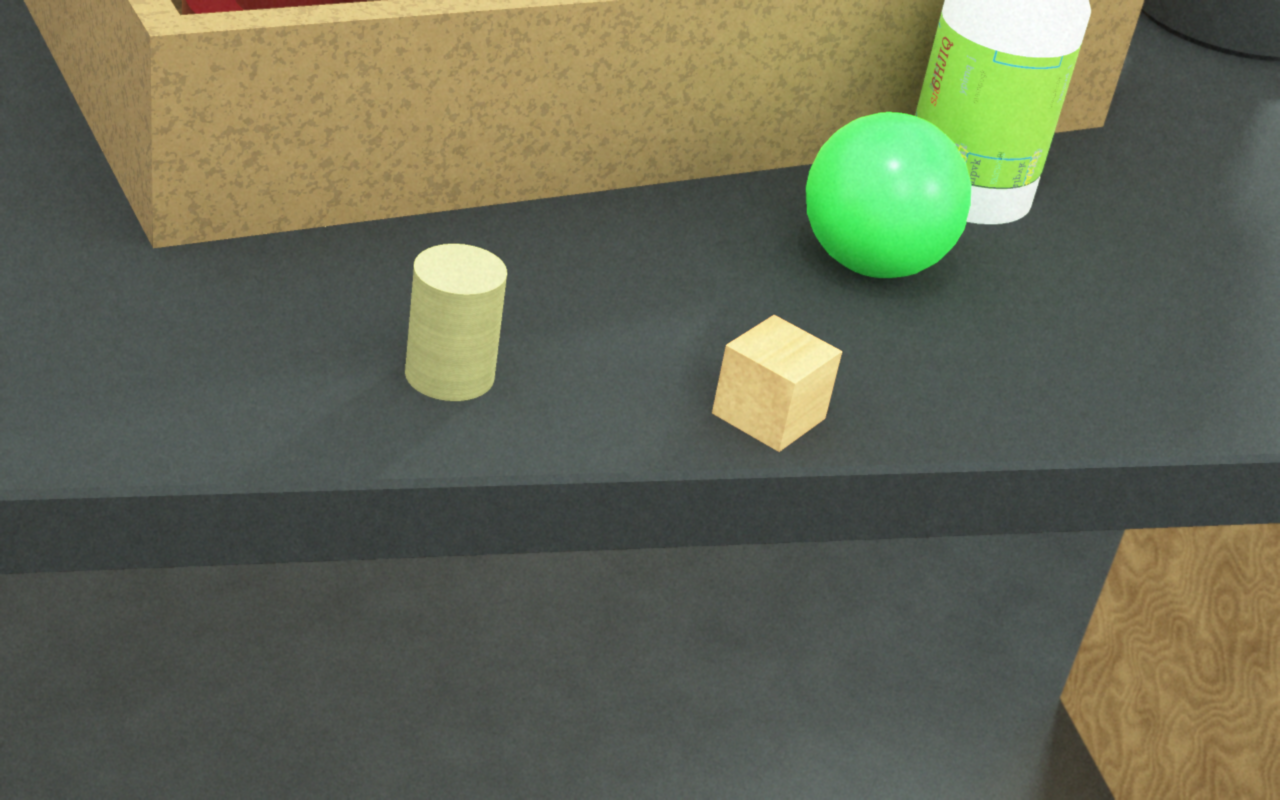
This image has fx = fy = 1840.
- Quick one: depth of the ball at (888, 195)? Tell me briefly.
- I'd estimate 61.0 centimeters.
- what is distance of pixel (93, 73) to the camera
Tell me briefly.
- Close to 63.4 centimeters.
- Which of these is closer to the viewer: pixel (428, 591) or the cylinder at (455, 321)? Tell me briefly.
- The closer one is the cylinder at (455, 321).
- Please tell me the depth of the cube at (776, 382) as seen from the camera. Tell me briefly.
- Roughly 54.7 centimeters.
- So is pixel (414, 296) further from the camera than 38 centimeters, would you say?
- yep
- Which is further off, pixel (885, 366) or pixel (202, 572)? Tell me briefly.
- Pixel (202, 572) is more distant.
